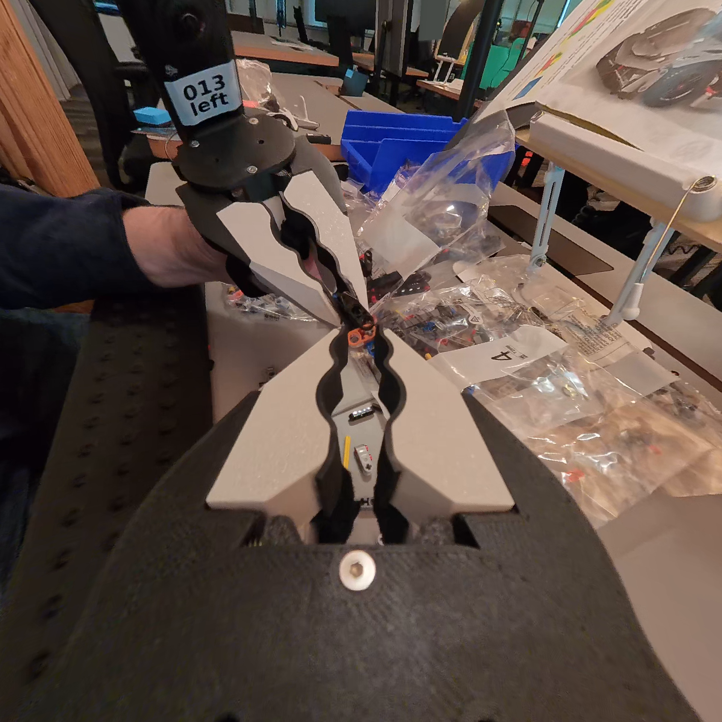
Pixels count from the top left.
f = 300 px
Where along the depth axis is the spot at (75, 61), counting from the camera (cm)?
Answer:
86.4
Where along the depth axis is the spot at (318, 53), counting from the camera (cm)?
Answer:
153.0
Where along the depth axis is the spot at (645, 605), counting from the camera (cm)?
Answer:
19.1
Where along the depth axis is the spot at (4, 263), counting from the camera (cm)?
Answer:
25.1
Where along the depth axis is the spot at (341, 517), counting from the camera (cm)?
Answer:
20.7
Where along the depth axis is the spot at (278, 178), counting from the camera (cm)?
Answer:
18.6
